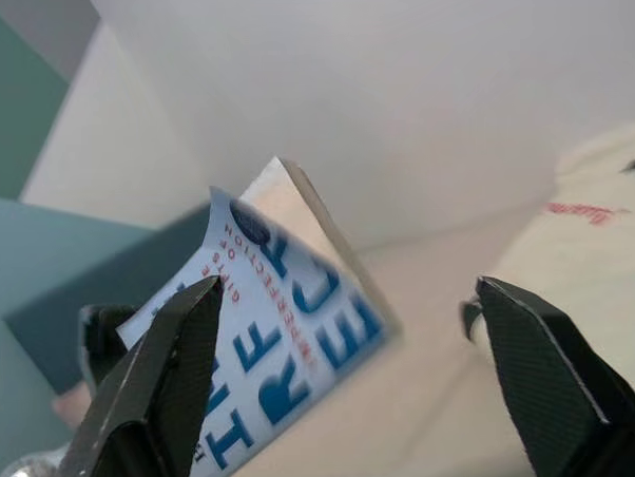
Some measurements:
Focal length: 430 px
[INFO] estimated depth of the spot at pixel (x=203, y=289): 4.1 inches
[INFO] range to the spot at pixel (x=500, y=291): 4.0 inches
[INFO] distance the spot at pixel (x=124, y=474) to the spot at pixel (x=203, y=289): 1.7 inches
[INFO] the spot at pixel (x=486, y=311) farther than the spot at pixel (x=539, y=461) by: 1.1 inches
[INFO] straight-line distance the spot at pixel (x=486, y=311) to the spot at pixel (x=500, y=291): 0.5 inches
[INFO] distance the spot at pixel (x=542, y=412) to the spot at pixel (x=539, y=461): 0.4 inches
